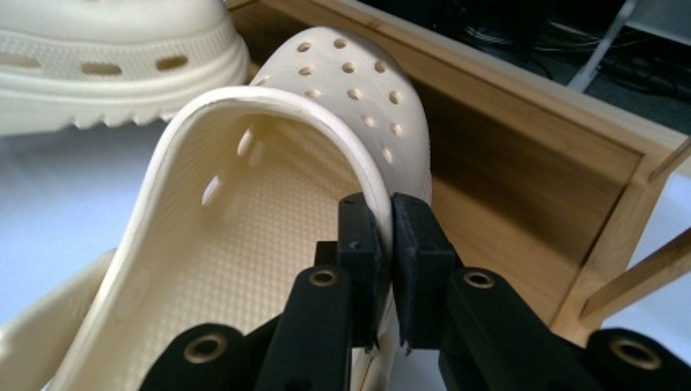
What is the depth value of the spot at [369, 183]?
Close to 9.8 centimetres.
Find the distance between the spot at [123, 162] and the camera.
It's about 26.7 centimetres away.
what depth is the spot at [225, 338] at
The camera is 5.8 centimetres from the spot at [225, 338].
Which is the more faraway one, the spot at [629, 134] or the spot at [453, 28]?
Probably the spot at [453, 28].
